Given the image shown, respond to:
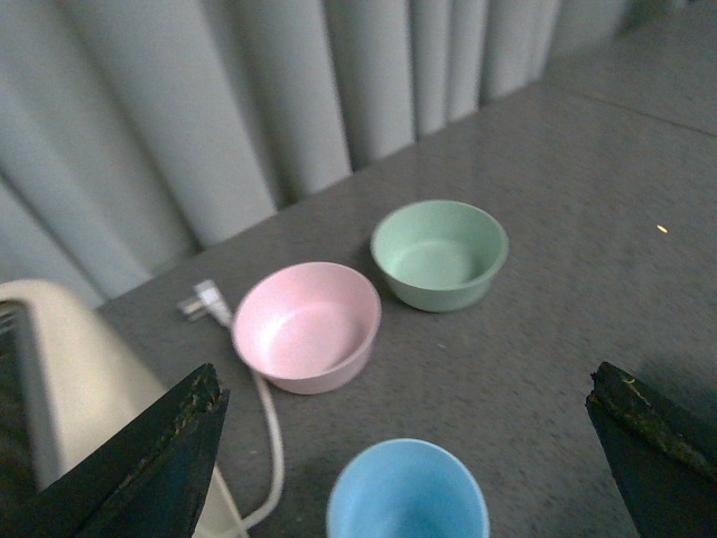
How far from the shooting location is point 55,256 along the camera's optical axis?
16.17 inches

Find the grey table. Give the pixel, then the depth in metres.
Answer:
(582, 280), 0.411 metres

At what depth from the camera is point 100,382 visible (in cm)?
20.5

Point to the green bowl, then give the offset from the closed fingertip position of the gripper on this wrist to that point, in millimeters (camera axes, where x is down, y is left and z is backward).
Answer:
[438,254], offset (-42, -72, -348)

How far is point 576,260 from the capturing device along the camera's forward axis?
430mm

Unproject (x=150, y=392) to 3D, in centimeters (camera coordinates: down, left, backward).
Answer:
(5.9, 10.5, -22.5)

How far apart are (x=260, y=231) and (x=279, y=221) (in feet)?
0.086

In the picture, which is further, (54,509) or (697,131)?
(697,131)

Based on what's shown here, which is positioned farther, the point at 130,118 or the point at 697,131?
the point at 697,131

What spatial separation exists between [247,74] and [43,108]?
0.610 ft

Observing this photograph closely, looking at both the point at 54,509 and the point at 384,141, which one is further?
the point at 384,141

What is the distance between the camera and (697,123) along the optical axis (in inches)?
22.59

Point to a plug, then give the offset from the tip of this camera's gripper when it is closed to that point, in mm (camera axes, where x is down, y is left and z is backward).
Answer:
[206, 304], offset (5, 149, -311)

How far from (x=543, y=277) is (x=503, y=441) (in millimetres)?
170

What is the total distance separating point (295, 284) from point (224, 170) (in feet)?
0.518

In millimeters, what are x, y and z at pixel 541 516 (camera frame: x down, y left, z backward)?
(153, -116, -281)

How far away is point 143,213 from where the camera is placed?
1.553 feet

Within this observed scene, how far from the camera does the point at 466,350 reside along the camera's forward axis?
37.5 cm

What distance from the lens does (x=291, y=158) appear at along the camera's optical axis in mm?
532

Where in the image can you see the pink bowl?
(305, 325)

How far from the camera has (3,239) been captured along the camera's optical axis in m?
0.372
